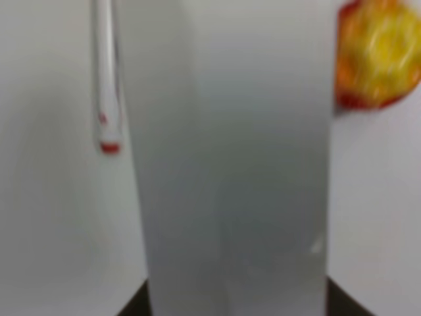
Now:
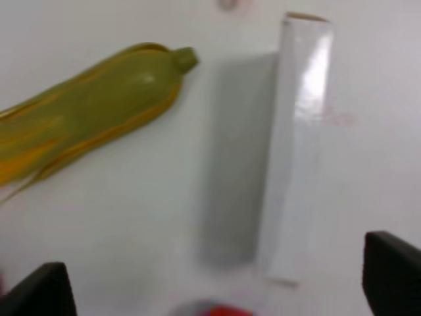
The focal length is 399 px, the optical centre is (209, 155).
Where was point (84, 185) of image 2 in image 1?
out of view
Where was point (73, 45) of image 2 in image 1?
out of view
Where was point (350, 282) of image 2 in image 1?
out of view
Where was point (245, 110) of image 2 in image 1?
out of view
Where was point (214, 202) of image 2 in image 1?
out of view
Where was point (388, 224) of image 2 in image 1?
out of view
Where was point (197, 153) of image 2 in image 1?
out of view
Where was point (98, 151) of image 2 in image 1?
out of view
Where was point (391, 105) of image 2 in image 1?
out of view
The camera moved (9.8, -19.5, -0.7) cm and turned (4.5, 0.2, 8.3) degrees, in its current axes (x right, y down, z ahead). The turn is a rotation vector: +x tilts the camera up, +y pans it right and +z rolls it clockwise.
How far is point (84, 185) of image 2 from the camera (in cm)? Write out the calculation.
Same point in image 1: out of view, so can't triangulate
Depth ≈ 30.2 cm
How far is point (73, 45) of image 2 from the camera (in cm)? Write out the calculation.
Same point in image 1: out of view, so can't triangulate
Depth ≈ 30.2 cm
